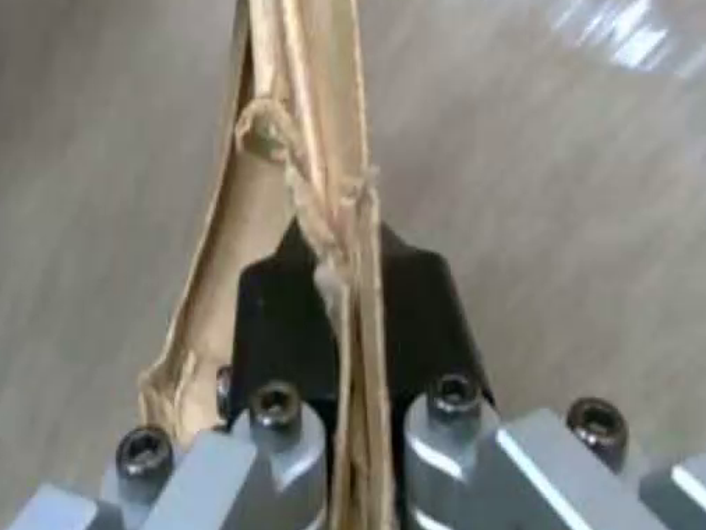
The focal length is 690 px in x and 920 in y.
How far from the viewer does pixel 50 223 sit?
0.904ft

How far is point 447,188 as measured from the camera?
0.856 ft

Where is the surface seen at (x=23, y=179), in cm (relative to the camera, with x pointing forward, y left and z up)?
(29.1, 14.6, 2.8)

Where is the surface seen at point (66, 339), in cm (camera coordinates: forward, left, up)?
(24.6, 10.5, -2.1)

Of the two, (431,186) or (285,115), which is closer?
(285,115)

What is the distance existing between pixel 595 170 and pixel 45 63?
0.259 meters

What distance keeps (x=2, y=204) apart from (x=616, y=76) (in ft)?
0.850

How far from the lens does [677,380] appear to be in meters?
0.216

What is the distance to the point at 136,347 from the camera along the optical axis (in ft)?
0.788

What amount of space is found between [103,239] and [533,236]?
16.3 centimetres

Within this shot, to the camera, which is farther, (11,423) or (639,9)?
(639,9)

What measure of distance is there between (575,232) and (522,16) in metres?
0.095

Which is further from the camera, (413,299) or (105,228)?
(105,228)

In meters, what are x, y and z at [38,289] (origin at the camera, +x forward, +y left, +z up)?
(0.259, 0.122, -0.007)

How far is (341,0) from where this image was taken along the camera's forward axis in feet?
0.354

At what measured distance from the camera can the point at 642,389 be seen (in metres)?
0.215

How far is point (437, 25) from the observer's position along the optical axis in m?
0.308

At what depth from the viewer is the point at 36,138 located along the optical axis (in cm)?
30.3

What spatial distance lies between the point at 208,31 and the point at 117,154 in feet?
0.227

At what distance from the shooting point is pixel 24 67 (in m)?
0.331

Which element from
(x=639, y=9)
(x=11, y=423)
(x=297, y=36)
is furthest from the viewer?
(x=639, y=9)

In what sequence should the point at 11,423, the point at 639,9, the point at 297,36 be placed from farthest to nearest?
the point at 639,9
the point at 11,423
the point at 297,36

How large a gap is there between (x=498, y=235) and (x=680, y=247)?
0.057 m
